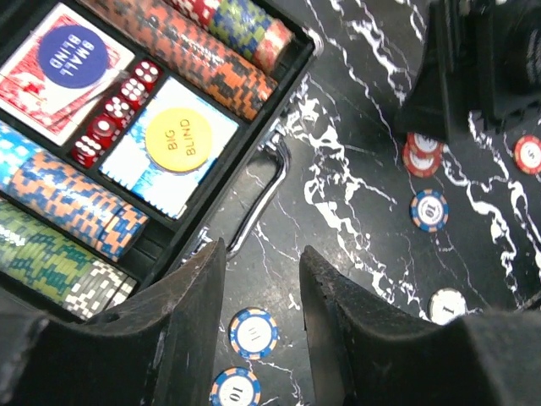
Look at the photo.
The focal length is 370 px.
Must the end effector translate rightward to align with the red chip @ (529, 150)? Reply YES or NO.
YES

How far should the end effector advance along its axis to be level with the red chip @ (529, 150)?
approx. 20.8 centimetres

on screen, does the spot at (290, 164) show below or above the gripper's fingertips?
above

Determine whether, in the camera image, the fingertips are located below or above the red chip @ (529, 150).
below

